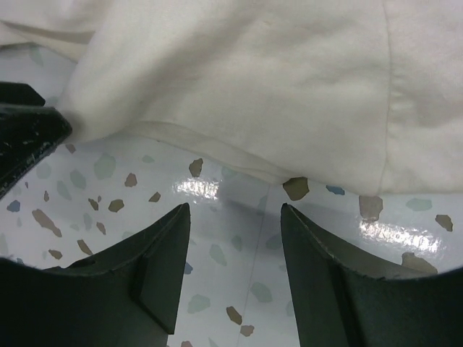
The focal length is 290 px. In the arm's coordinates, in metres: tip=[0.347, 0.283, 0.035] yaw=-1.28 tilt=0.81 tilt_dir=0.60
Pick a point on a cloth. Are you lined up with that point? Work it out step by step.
Cloth: pixel (331, 92)
Spot straight below the gripper: (245, 204)
Error right in the image ≈ 0.046 m
Error up in the image ≈ 0.056 m
Image right, in the arm's axes = (cos(yaw), sin(yaw)) = (cos(-1.28), sin(-1.28)) = (0.287, -0.958)
Image up, in the arm's axes = (-sin(yaw), cos(yaw)) = (0.958, 0.287)
Move = error right × image right + error up × image up = 0.046 × (0.287, -0.958) + 0.056 × (0.958, 0.287) = (0.067, -0.028) m
New position = tip + move = (0.347, 0.283) + (0.067, -0.028) = (0.414, 0.255) m
Length of the move = √(0.067² + (-0.028)²) = 0.073 m
Lined up (within 0.02 m)? 0.073 ≥ 0.02, so no
